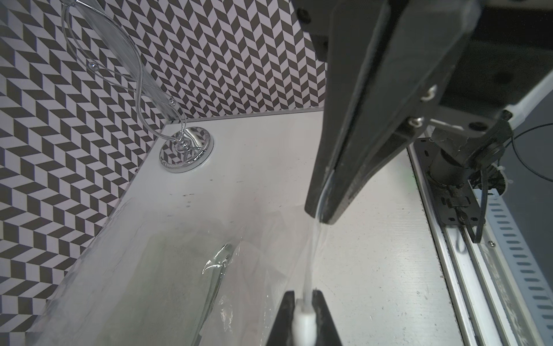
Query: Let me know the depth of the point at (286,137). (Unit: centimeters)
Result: Close to 49.0 centimeters.
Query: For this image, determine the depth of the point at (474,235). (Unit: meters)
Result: I'd say 0.288 meters.
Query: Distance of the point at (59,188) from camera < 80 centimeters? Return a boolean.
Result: True
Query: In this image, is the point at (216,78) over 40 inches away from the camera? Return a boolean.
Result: False
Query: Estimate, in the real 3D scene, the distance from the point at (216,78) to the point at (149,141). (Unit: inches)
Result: I'd say 11.0 inches.
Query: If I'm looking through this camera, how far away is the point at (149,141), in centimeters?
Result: About 59.9 centimeters.
